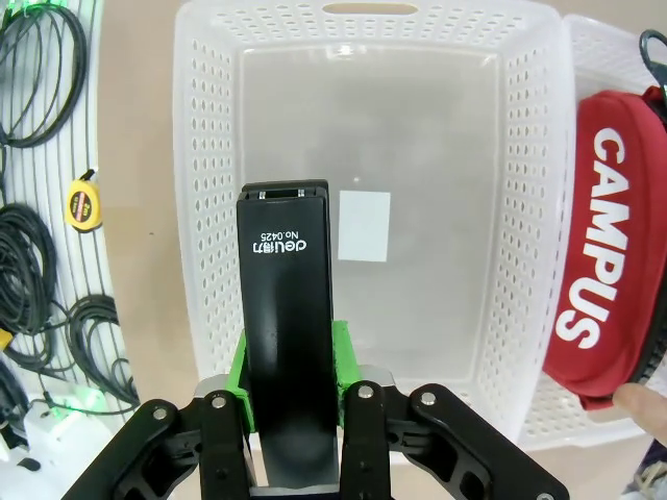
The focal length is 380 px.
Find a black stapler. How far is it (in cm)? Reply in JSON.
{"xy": [286, 345], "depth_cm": 11.1}
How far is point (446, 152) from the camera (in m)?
0.24
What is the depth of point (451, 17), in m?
0.18
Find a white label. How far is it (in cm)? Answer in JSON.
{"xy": [364, 226], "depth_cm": 26.2}
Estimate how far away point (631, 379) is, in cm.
16.6
